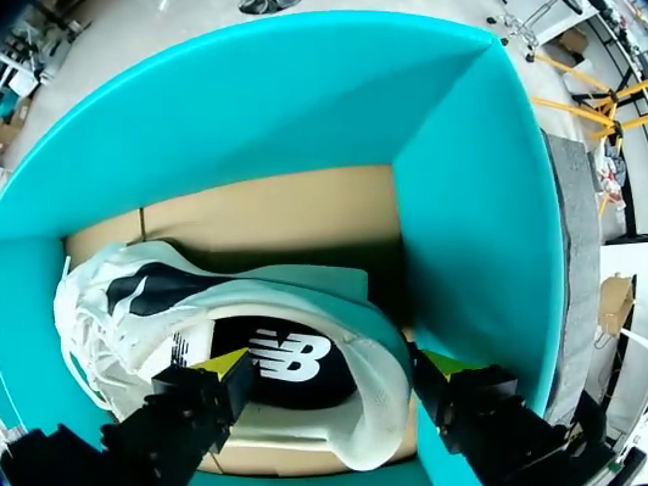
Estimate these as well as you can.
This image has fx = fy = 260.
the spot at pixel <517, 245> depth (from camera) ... 6.7 centimetres
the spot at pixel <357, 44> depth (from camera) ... 5.8 centimetres
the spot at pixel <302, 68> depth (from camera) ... 6.9 centimetres
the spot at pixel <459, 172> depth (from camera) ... 9.5 centimetres
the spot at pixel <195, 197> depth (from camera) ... 18.0 centimetres
